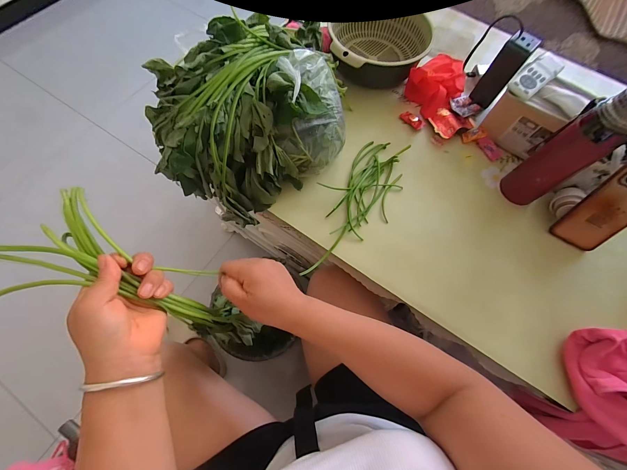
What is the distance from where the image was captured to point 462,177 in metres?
0.556

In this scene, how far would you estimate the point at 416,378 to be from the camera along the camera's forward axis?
0.308 meters

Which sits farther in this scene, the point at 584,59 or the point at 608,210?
the point at 584,59

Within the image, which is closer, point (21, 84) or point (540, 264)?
point (540, 264)

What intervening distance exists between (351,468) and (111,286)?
289 millimetres

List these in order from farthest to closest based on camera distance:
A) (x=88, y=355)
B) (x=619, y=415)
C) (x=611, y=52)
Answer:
(x=611, y=52) → (x=619, y=415) → (x=88, y=355)

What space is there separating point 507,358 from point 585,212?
0.287 metres

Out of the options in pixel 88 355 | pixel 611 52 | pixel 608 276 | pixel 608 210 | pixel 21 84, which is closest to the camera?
pixel 88 355

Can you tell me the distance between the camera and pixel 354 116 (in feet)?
1.951

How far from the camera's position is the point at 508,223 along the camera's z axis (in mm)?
512

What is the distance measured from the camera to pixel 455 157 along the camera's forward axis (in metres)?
0.558

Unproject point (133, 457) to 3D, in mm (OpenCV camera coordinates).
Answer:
(-161, 200, 245)

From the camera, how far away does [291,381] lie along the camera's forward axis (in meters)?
0.949

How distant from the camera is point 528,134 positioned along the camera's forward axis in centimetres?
52.6

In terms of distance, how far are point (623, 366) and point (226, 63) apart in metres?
0.724

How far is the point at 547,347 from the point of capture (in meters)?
0.446

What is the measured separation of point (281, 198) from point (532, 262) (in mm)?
476

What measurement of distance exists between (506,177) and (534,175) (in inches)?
2.52

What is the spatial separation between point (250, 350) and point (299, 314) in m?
0.347

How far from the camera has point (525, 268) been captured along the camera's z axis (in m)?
0.501

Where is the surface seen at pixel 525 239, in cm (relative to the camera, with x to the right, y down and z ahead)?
(39.0, 0.9, 50.3)

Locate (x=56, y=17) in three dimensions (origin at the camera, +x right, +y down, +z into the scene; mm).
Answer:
(-1405, -1188, 1493)

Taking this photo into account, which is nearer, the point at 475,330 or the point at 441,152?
the point at 475,330
